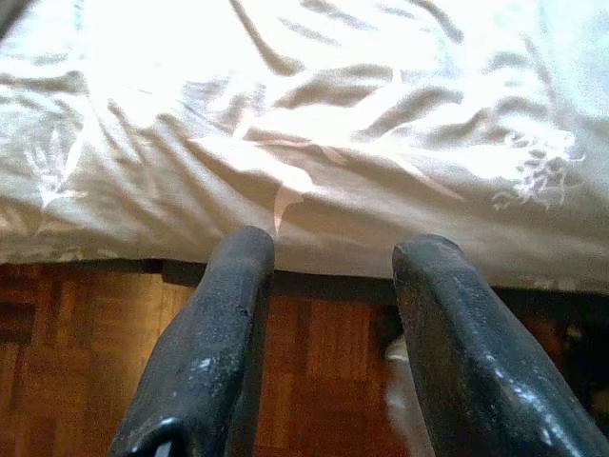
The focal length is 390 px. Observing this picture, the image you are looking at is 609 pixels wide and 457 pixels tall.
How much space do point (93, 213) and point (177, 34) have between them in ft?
0.472

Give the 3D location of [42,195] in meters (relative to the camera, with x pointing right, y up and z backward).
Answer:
(-0.200, 0.025, -0.283)

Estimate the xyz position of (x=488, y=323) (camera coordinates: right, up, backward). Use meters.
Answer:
(0.029, -0.015, -0.062)

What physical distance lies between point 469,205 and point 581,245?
0.242 ft

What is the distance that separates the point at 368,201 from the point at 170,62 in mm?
172

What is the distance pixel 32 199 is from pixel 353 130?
0.792 ft

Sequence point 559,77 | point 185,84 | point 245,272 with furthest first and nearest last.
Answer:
point 185,84 → point 559,77 → point 245,272

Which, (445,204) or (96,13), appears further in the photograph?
(96,13)

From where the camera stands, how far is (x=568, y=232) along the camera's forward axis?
23.4 cm

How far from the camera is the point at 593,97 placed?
228 millimetres

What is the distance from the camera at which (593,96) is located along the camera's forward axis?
0.228 m

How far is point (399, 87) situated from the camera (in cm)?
24.5

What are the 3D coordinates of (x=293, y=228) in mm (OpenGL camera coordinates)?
(-11, 1, -258)

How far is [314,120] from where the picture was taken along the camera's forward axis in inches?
9.86

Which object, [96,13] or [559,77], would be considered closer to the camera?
[559,77]

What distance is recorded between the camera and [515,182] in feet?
0.758

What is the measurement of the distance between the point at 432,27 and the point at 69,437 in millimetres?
963

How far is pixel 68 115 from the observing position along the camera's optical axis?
0.279m

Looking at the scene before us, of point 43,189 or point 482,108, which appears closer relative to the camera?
point 482,108

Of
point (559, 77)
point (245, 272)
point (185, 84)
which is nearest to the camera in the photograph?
point (245, 272)

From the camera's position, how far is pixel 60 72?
0.285 metres

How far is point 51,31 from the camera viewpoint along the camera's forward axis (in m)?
0.291

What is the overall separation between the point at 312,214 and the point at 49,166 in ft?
0.654
